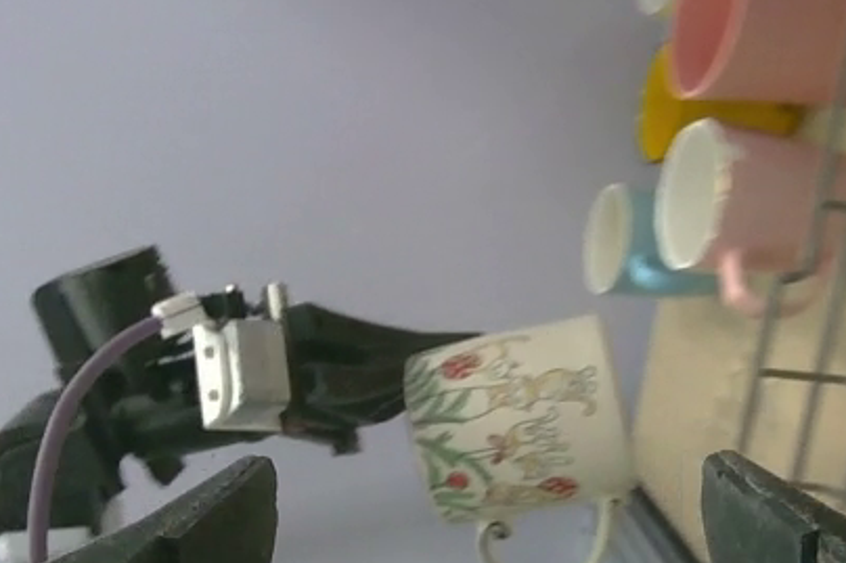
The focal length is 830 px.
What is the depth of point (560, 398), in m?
0.42
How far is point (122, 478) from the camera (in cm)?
47.4
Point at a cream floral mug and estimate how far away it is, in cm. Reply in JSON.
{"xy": [522, 421], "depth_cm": 42.4}
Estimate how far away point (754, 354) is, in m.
0.60
